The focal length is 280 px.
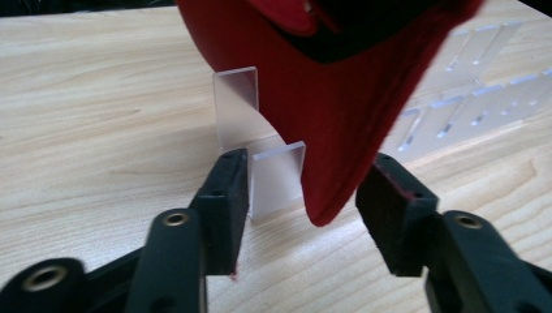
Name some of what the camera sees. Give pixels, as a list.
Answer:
- red cloth [326, 111]

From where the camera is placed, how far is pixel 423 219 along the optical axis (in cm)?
7.5
